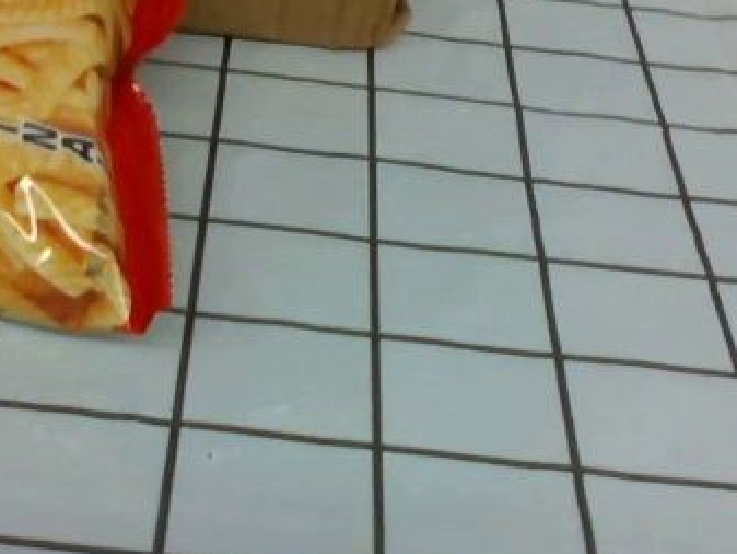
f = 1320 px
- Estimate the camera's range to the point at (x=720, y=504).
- 320 mm
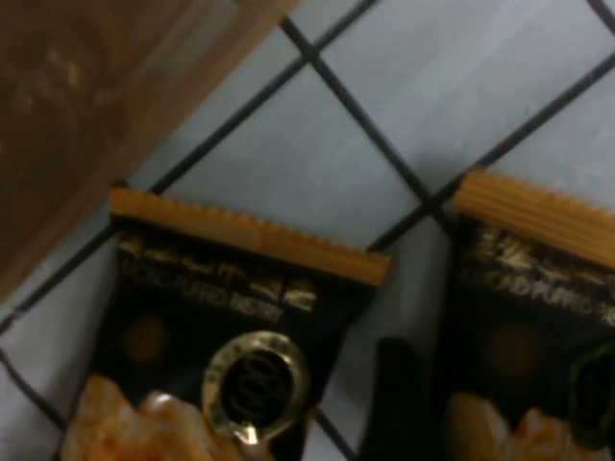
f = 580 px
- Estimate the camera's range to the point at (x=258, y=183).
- 129 mm
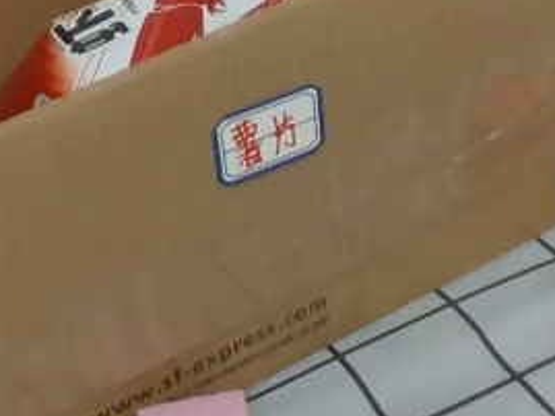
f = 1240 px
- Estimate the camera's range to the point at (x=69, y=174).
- 346 mm
